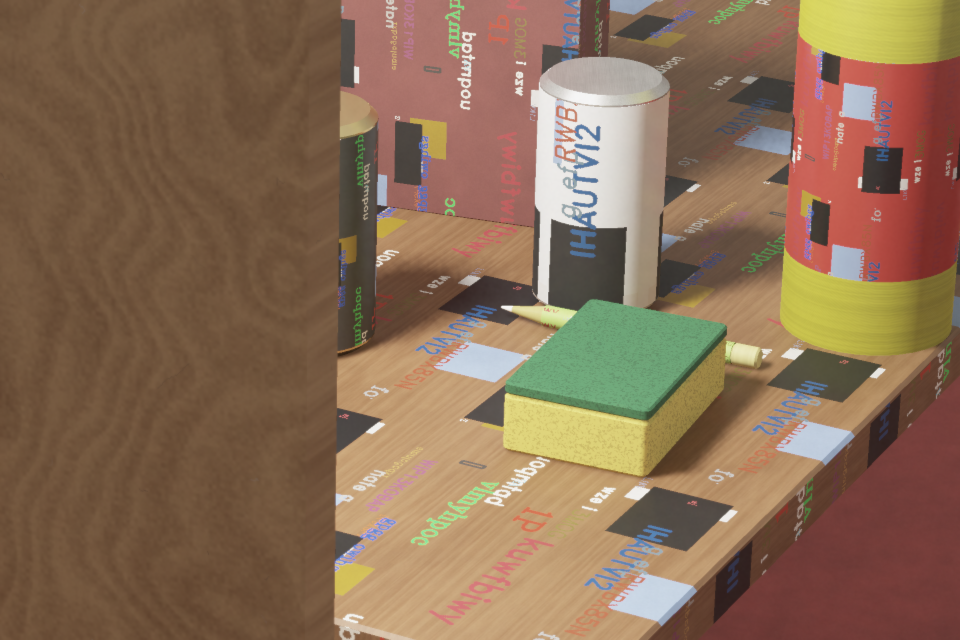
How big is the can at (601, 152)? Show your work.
Physical size ≈ 12.4 cm
Endpoints: (596, 299), (605, 57)
Size in pixels = √((605 - 596)² + (299 - 57)²) = 242 px
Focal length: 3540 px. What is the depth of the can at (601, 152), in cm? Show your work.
Depth = focal length × physical size / size in pixels = 3540 × 12.4 / 242 = 181.4 cm
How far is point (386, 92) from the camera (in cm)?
192.1
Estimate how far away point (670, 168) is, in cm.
201.3
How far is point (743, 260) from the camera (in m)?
1.89
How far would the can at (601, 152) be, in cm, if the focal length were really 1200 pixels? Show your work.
Depth = focal length × physical size / size in pixels = 1200 × 12.4 / 242 = 61.5 cm
